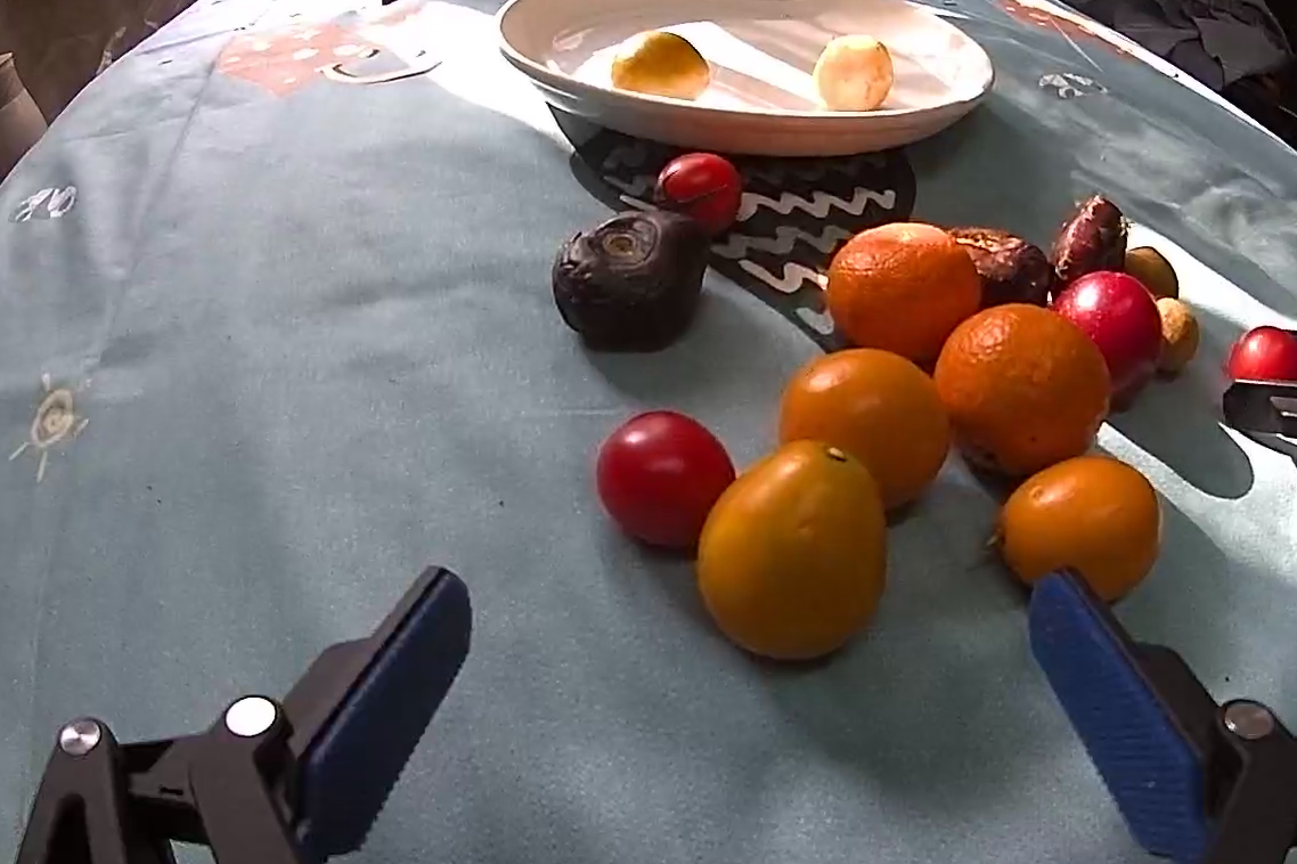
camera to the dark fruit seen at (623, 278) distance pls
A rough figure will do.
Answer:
19 cm
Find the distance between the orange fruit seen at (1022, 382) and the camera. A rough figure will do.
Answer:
15 cm
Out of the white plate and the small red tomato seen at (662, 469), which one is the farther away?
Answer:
the white plate
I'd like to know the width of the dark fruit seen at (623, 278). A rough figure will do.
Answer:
4 cm
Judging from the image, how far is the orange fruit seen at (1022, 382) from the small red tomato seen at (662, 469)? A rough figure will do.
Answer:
8 cm
